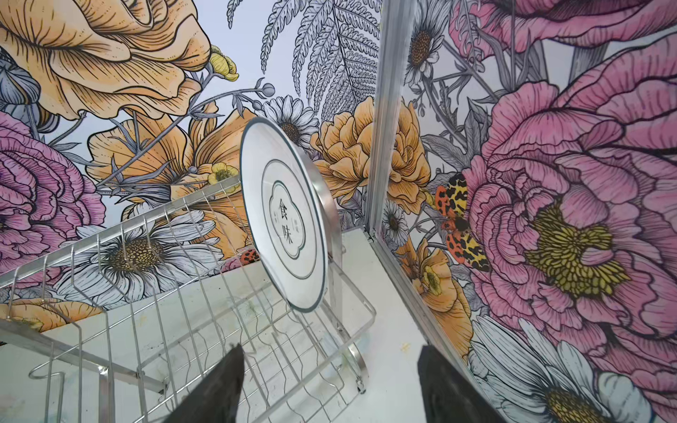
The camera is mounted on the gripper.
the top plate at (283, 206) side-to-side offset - left: 2 in
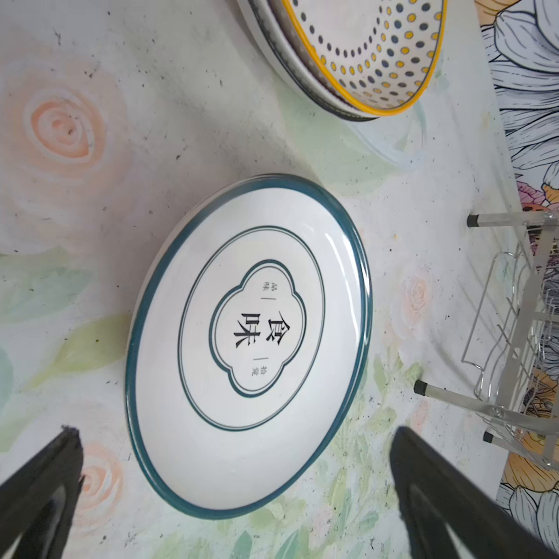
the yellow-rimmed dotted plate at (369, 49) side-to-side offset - right: 4 in
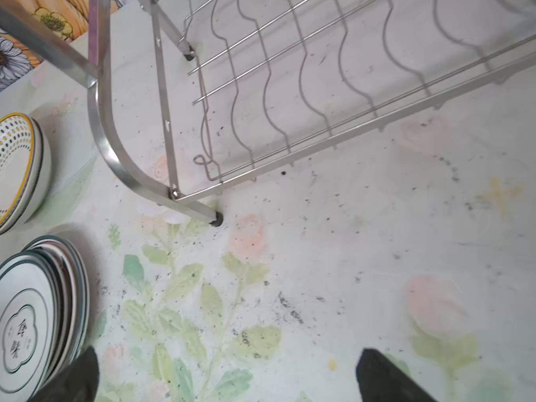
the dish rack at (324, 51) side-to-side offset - right: 4 in
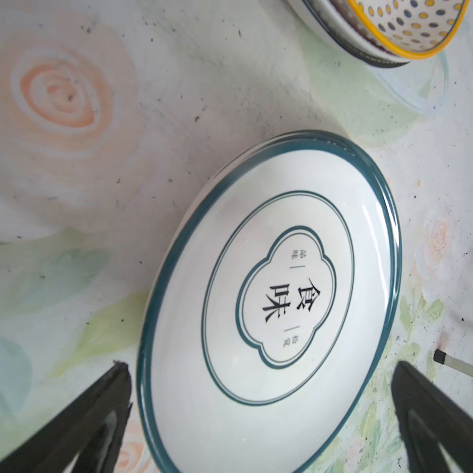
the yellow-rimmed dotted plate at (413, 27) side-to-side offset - right: 4 in
